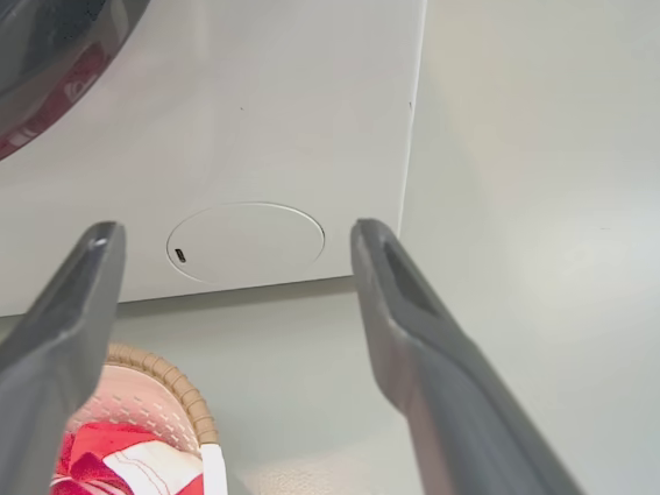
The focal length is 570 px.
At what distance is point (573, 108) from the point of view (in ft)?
1.986

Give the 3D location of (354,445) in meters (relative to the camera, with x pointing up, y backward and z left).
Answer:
(-0.140, -0.415, -0.016)

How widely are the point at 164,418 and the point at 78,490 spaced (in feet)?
0.211

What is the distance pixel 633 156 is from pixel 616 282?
14.7 cm

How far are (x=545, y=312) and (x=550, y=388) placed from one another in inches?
2.48

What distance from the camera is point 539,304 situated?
1.565 ft

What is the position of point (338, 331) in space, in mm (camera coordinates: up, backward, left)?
(-66, -460, -5)

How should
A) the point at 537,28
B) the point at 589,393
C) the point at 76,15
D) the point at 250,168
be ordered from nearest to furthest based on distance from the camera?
the point at 76,15 < the point at 250,168 < the point at 589,393 < the point at 537,28

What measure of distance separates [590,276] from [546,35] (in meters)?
0.324

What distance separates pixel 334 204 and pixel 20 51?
0.601ft

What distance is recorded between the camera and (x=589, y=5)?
27.74 inches

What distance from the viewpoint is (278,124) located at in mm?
269

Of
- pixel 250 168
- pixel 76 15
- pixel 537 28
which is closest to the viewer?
pixel 76 15

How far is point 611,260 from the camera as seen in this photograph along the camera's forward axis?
49.9cm

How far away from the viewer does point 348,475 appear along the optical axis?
403 millimetres

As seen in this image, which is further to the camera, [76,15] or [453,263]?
[453,263]

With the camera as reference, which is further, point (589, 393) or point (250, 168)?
point (589, 393)

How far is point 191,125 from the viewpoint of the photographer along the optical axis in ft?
0.866

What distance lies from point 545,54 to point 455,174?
21.3 cm

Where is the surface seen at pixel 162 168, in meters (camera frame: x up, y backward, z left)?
(0.041, -0.284, 0.086)

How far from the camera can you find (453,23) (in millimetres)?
689

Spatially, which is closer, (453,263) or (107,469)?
(107,469)

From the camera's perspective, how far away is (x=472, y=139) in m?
0.581
